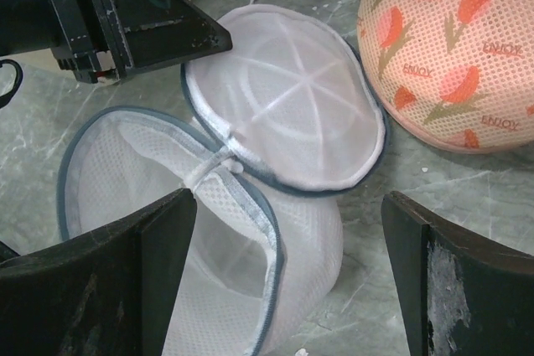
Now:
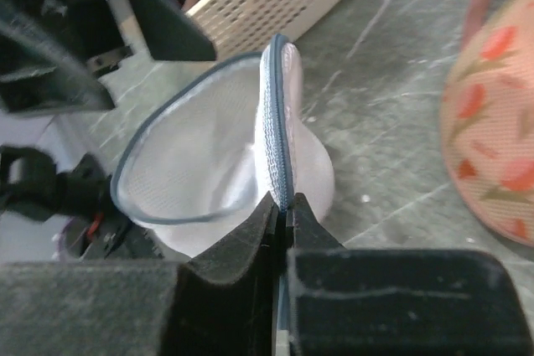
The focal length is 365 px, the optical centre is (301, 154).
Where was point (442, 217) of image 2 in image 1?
[390, 155]
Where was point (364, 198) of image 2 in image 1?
hidden
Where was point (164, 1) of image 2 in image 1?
moved
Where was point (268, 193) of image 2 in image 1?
moved
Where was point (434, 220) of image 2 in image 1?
[384, 161]
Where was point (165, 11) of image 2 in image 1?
moved
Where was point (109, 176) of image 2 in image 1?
out of view
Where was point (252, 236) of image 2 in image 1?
on the gripper
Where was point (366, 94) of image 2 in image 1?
hidden
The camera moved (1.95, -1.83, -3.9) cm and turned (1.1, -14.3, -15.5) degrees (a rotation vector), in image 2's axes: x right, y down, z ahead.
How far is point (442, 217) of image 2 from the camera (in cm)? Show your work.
Same point in image 1: (390, 155)
Lens distortion: small
With the camera's turn undone = (390, 155) rotated by (-1.1, 14.3, 15.5) degrees = (489, 202)
Disparity in x = 489 - 442 = 47 px
Pixels from centre = 489 - 301 = 188 px
Depth = (focal length * move right - pixels from centre * move ahead) / disparity = (365 * 1.95 - 188 * (-3.9)) / 47 = (711.75 - (-733.2)) / 47 = 1444.95 / 47 = 30.7 cm
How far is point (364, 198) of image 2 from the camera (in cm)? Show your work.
Same point in image 1: hidden, so can't triangulate
Depth ≈ 35.3 cm
